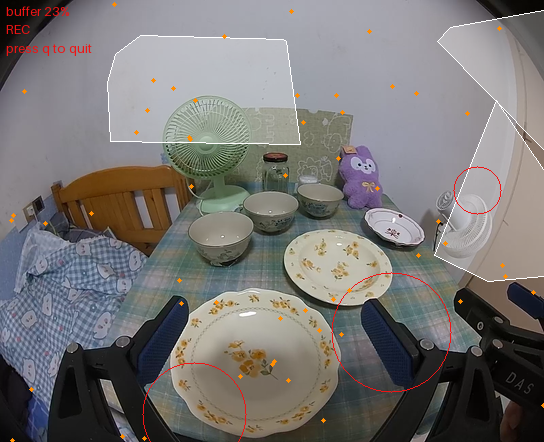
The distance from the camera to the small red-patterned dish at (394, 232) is 499 mm.
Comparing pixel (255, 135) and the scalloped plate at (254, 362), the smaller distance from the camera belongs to the scalloped plate at (254, 362).
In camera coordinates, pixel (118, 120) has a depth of 547 mm.
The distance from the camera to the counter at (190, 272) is 382 mm.
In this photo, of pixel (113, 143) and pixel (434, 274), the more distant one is pixel (113, 143).
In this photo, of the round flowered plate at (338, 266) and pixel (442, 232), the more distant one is pixel (442, 232).
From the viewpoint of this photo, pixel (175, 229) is 505 mm away.
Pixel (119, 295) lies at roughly 529 mm from the camera.
